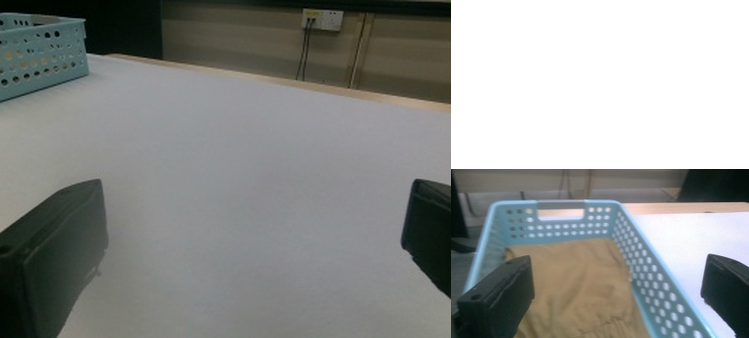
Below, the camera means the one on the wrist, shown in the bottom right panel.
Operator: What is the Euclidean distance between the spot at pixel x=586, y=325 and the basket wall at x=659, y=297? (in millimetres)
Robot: 95 millimetres
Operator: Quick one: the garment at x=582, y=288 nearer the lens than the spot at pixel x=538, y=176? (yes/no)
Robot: yes
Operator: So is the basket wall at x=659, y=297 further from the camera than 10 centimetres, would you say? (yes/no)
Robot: yes
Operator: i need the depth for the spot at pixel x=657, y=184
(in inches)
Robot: 69.0 inches
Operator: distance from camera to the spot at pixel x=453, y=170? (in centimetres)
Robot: 118.6 centimetres
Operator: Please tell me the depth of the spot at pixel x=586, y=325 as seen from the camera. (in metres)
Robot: 0.218 metres
